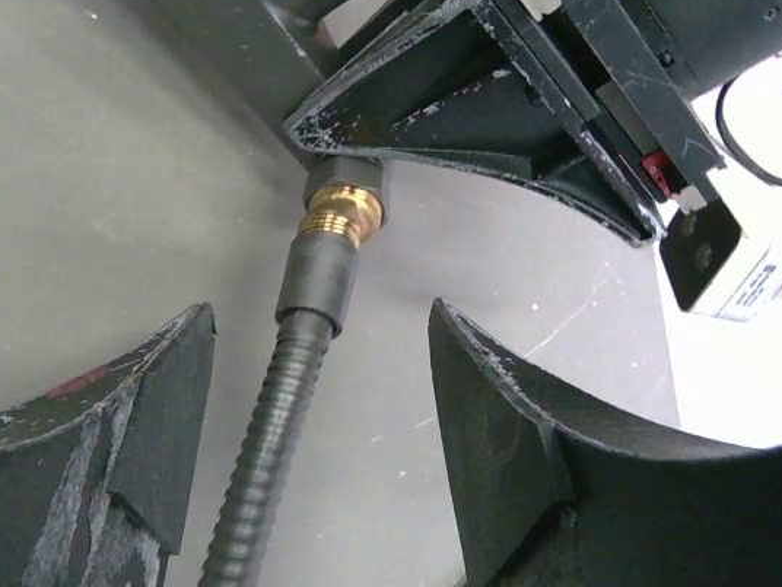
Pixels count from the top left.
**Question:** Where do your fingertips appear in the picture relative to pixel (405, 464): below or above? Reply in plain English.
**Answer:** In the picture, the fingertips are above pixel (405, 464).

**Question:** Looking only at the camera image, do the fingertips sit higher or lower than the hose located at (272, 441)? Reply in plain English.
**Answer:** In the camera image, the fingertips appear higher than the hose located at (272, 441).

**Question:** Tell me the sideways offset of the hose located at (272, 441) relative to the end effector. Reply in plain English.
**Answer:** The arm's lateral step to align the jaws with the hose located at (272, 441) is 0.012 metres left.

